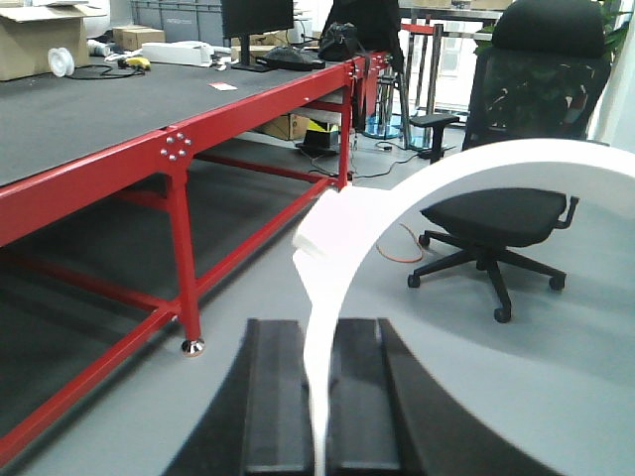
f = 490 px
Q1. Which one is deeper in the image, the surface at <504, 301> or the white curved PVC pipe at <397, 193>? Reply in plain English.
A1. Looks like the surface at <504, 301>.

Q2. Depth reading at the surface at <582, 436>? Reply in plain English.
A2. About 1.36 meters.

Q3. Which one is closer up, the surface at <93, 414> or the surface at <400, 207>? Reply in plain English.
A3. It looks like the surface at <400, 207> is nearer.

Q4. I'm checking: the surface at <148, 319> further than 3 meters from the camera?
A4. No.

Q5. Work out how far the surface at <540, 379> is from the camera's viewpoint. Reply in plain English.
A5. It's roughly 1.55 meters from the lens.

